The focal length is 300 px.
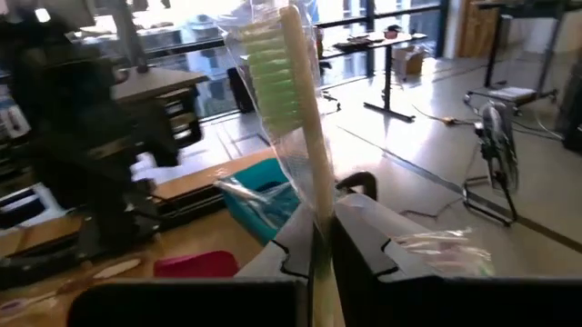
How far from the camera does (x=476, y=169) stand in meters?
2.086

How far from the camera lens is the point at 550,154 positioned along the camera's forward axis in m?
2.158

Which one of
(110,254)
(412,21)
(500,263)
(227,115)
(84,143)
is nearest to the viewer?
(84,143)

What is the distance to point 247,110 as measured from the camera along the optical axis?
3.509 meters

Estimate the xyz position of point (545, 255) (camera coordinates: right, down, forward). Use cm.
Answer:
(117.5, 43.9, 138.8)

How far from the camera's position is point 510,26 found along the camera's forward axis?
11.860 ft

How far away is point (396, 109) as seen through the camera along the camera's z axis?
127.03 inches

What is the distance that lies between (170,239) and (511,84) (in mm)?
3907

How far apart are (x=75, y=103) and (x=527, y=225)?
6.460 feet

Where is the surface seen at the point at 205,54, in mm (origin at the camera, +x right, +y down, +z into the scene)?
(-1036, -1228, 3308)

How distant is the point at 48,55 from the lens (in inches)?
9.62

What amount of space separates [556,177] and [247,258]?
2.303m

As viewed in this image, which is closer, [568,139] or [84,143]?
[84,143]

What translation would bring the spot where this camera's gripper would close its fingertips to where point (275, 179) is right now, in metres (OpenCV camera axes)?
(-0.052, 0.013, 0.468)

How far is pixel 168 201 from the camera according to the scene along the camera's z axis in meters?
0.559

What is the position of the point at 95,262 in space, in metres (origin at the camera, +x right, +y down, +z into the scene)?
(-0.316, 0.155, 0.459)

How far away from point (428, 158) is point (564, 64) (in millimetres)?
2212

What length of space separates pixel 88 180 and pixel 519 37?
4.748 metres

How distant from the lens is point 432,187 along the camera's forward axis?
195.3 cm

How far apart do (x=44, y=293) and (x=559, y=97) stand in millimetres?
3926

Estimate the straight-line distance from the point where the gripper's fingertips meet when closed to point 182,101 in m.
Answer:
0.239

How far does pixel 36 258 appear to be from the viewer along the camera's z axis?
1.466 ft

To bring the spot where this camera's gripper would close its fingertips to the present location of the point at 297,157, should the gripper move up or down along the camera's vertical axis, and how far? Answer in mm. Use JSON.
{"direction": "up", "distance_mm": 20}

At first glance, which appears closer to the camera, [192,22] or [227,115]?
[192,22]

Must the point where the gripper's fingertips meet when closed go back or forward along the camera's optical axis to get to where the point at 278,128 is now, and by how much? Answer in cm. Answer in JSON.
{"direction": "back", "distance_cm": 2.5}

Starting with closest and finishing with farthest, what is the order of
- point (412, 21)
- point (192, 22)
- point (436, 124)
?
point (436, 124) < point (192, 22) < point (412, 21)

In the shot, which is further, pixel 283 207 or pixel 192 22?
pixel 192 22
